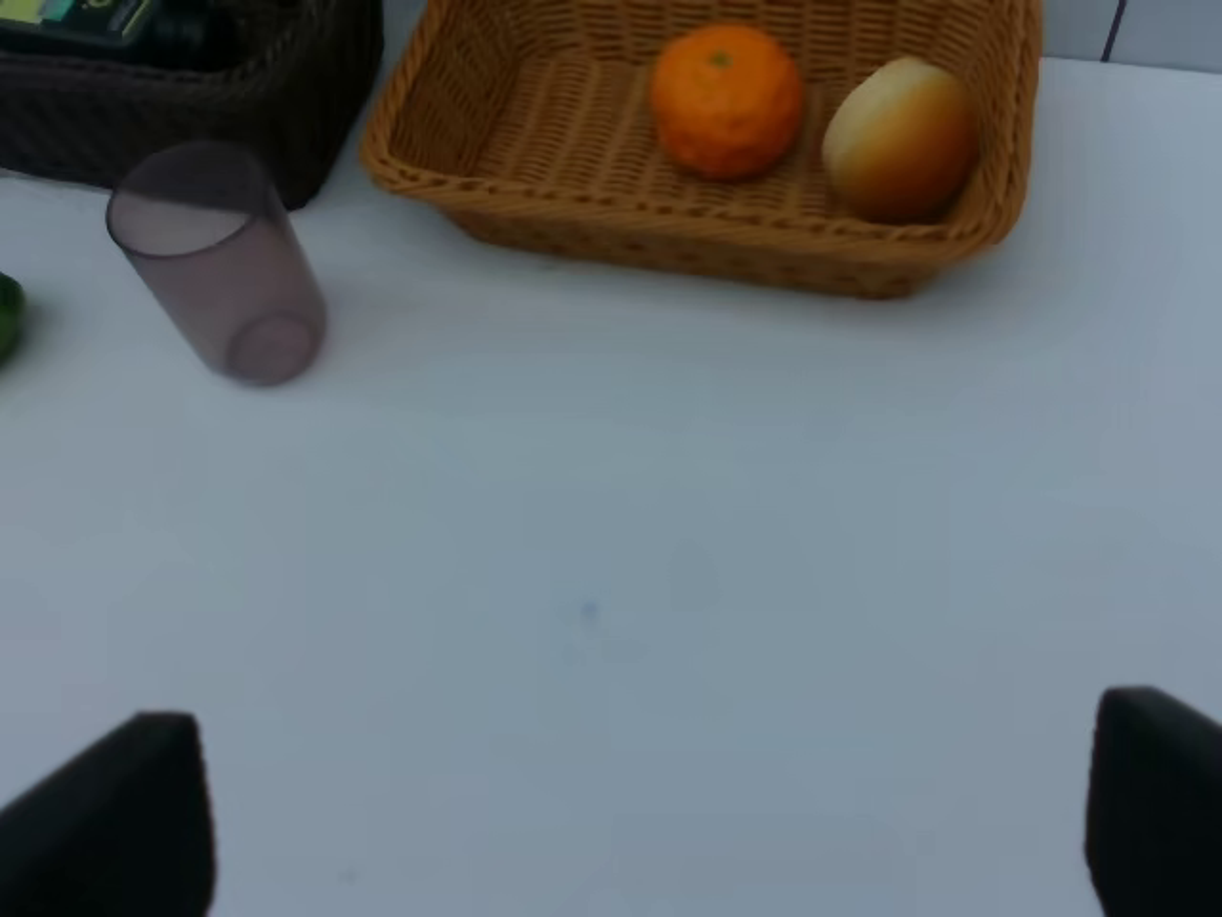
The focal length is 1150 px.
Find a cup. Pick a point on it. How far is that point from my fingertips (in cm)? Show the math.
Where the fingertips would meet: pixel (653, 762), depth ≈ 12.0 cm
Cup: pixel (214, 264), depth ≈ 47.3 cm
Forward = object depth - fingertip depth = 47.3 - 12.0 = 35.3 cm
Right of the fingertips ≈ -16.5 cm
Down from the fingertips ≈ -11.3 cm
Total distance = sqrt(forward^2 + right^2 + down^2) = sqrt(35.3^2 + (-16.5)^2 + (-11.3)^2) = 40.6 cm
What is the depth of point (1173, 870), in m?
0.10
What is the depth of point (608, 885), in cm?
41.0
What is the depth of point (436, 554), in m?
0.49
